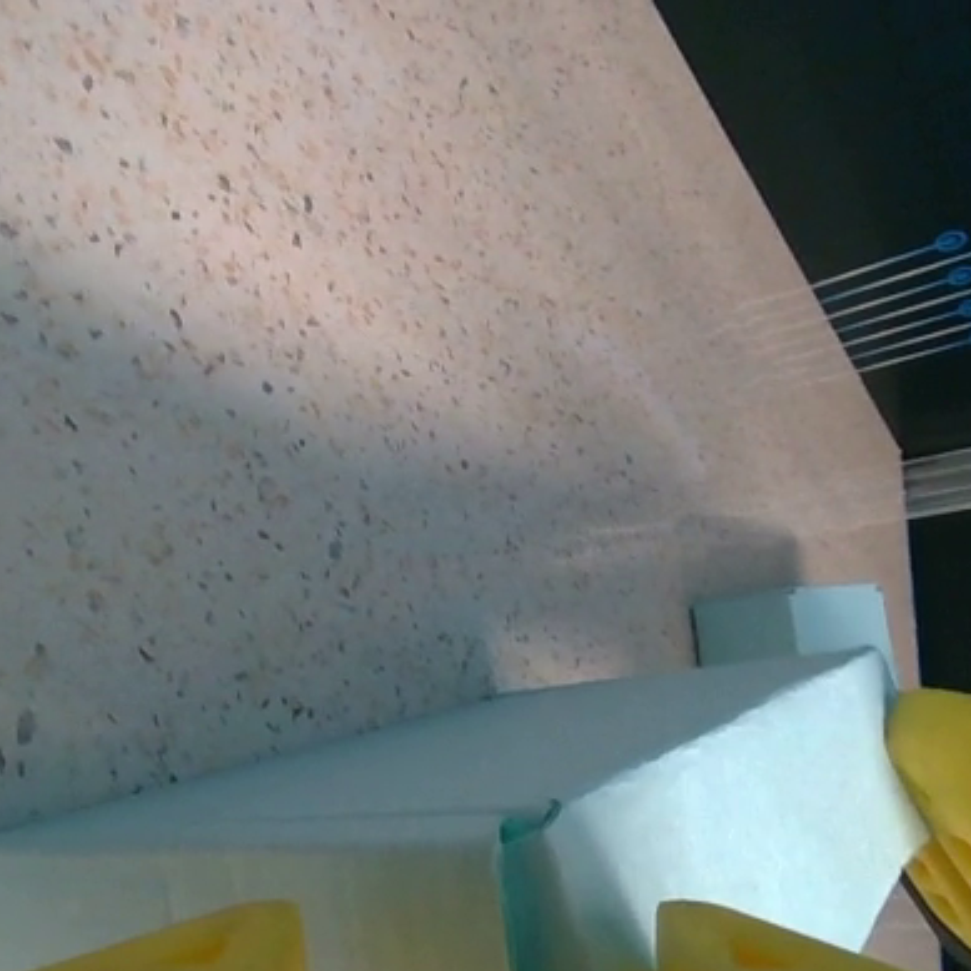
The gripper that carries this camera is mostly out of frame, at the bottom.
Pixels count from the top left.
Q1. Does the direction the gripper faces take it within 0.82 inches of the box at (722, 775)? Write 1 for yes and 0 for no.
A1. 0

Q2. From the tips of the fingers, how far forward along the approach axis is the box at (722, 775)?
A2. 1.3 inches.

